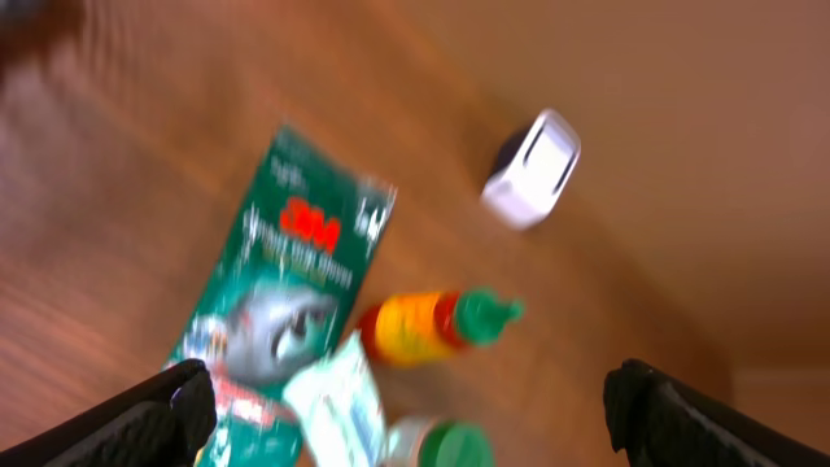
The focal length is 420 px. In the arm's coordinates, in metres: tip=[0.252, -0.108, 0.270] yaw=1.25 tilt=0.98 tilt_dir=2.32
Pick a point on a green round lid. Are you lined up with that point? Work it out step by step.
Green round lid: pixel (457, 445)
Going straight down, the gripper lands at: (189, 384)
Gap right in the image ≈ 0.191 m
Gap up in the image ≈ -0.043 m
Image right, in the arm's axes = (cos(yaw), sin(yaw)) = (cos(1.25), sin(1.25)) = (0.315, 0.949)
Image up, in the arm's axes = (-sin(yaw), cos(yaw)) = (-0.949, 0.315)
Move = gap right * image right + gap up * image up = 0.191 * (0.315, 0.949) + (-0.043) * (-0.949, 0.315) = (0.101, 0.168) m
New position = tip + move = (0.252, -0.108) + (0.101, 0.168) = (0.353, 0.060) m
Distance to move = sqrt(0.101^2 + 0.168^2) = 0.196 m
Lined up (within 0.02 m)? 0.196 >= 0.02, so no
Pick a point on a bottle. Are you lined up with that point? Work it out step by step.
Bottle: pixel (419, 328)
Going straight down, the gripper lands at: (189, 384)
Gap right in the image ≈ 0.140 m
Gap up in the image ≈ 0.044 m
Image right, in the arm's axes = (cos(yaw), sin(yaw)) = (cos(1.25), sin(1.25)) = (0.315, 0.949)
Image up, in the arm's axes = (-sin(yaw), cos(yaw)) = (-0.949, 0.315)
Move = gap right * image right + gap up * image up = 0.140 * (0.315, 0.949) + 0.044 * (-0.949, 0.315) = (0.002, 0.147) m
New position = tip + move = (0.252, -0.108) + (0.002, 0.147) = (0.254, 0.039) m
Distance to move = sqrt(0.002^2 + 0.147^2) = 0.147 m
Lined up (within 0.02 m)? 0.147 >= 0.02, so no
